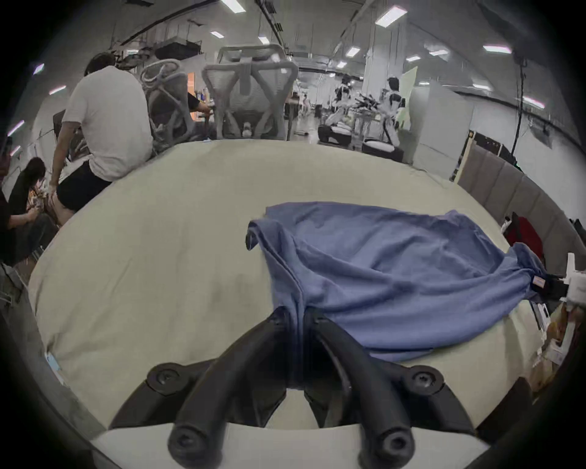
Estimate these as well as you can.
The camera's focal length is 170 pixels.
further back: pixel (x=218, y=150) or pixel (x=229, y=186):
pixel (x=218, y=150)
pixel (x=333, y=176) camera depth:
52.6cm
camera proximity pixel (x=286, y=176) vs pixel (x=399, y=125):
pixel (x=286, y=176)
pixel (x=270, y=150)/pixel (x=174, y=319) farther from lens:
pixel (x=270, y=150)
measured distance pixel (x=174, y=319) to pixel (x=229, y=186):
34.6cm
